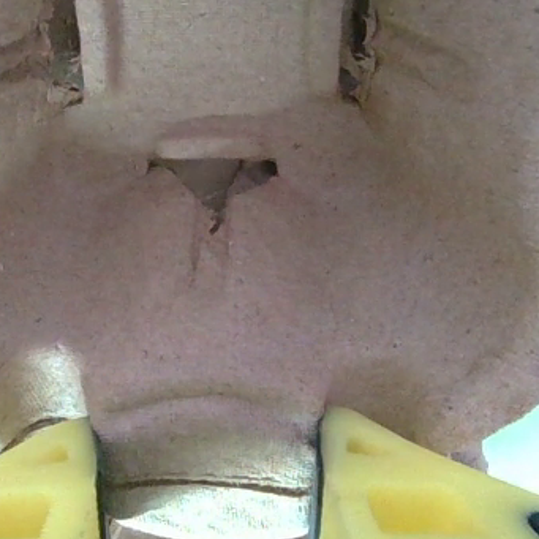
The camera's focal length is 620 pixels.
> How far must I push the gripper forward so the fingertips line up with the carrier located at column 207, row 114?
About 43 mm, forward only.
> Alignment to the carrier located at column 207, row 114, two components please: lateral and vertical.
It needs 0 mm to the right and 40 mm up.
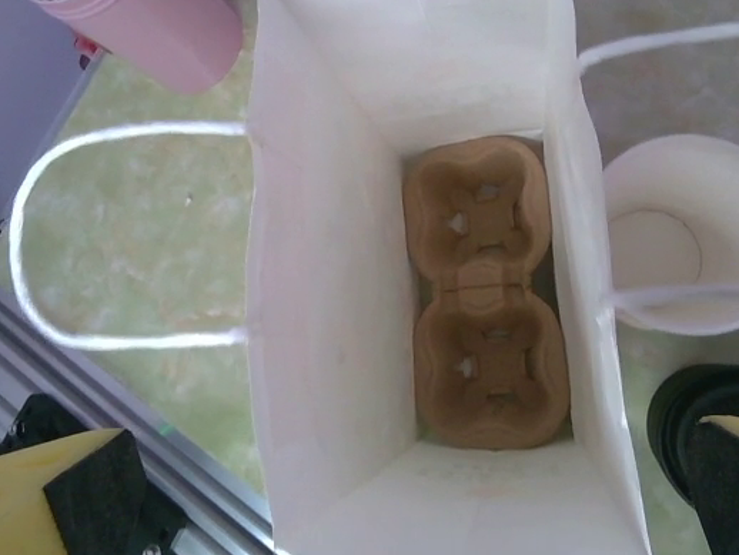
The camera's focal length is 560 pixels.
> How far must I push the gripper forward so the fingertips line up with the brown cup carrier located at column 485, row 296?
About 260 mm, forward only.
